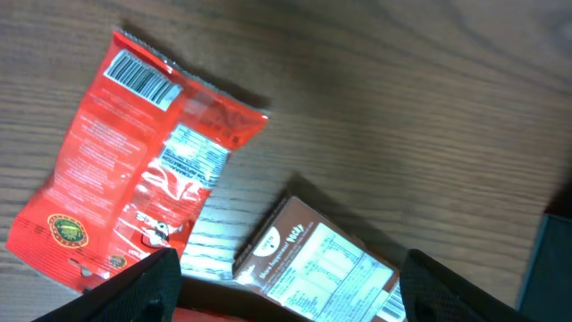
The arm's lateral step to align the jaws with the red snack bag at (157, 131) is 0.081 meters left.
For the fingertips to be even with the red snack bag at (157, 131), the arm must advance 0.100 meters.
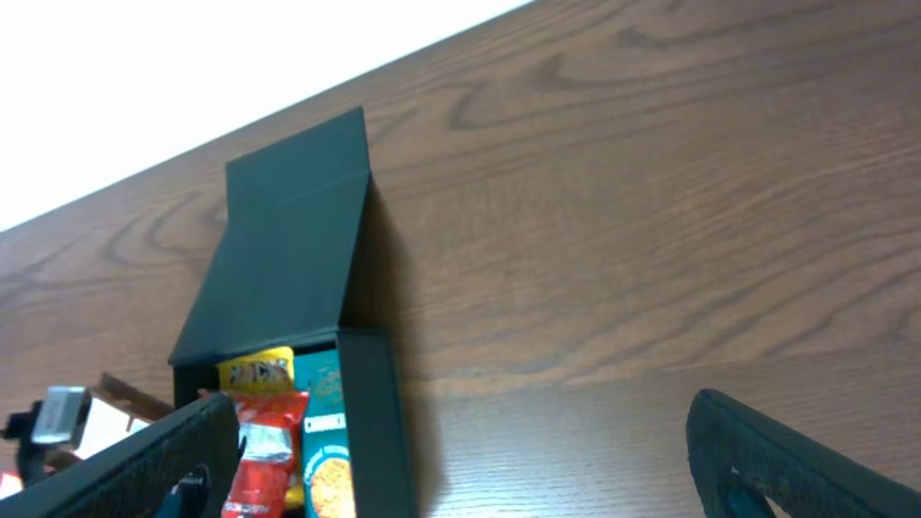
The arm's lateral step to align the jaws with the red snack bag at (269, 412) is 0.165 meters left.
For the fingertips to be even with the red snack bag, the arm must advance 0.241 meters.
